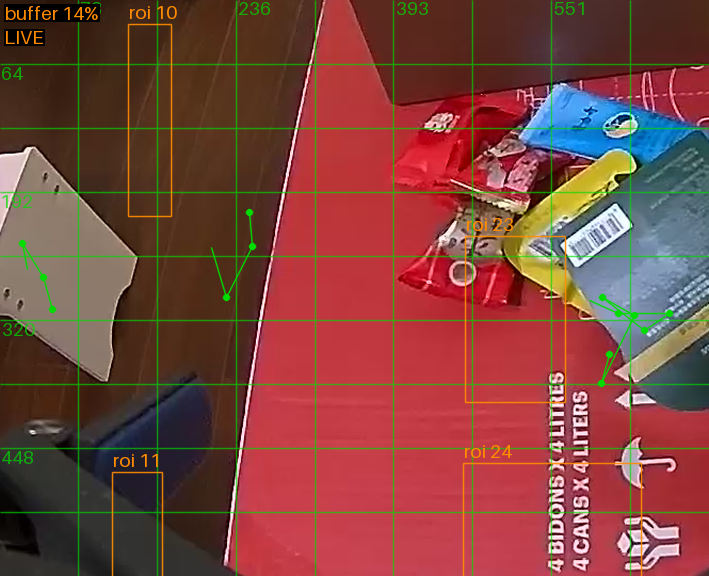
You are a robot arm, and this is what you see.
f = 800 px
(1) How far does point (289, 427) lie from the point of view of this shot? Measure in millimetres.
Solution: About 386 millimeters from the camera.
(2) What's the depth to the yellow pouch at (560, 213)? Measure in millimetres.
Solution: It's 372 millimeters away.
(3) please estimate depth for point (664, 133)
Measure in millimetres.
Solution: Close to 371 millimeters.
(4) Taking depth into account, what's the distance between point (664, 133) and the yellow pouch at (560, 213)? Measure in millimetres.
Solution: approx 69 millimeters
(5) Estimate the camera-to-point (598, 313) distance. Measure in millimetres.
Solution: Roughly 348 millimeters from the viewpoint.
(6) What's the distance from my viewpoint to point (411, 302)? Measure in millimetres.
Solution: I'd estimate 398 millimeters.
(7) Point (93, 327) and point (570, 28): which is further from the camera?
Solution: The farther one is point (93, 327).
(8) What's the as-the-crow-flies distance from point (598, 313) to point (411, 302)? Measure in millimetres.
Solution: Around 96 millimeters.
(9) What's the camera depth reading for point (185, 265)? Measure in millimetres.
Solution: Depth: 1281 millimeters.
